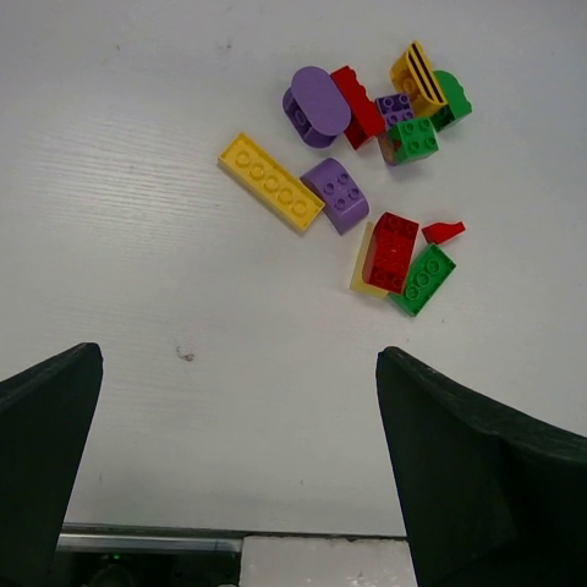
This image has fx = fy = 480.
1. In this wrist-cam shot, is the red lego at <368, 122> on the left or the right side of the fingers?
Right, I think.
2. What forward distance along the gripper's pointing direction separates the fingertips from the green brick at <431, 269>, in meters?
It's 0.212 meters.
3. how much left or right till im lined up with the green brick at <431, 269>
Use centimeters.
It comes to 16.3 centimeters right.
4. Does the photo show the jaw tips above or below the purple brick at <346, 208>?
The jaw tips appear below the purple brick at <346, 208> in the photo.
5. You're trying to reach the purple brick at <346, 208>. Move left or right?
Going by the photo, right.
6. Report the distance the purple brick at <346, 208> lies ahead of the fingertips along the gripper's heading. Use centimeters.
23.6 centimeters more.
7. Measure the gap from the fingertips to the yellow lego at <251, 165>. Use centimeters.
Roughly 28.3 centimeters.
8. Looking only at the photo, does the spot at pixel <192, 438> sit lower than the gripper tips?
Yes.
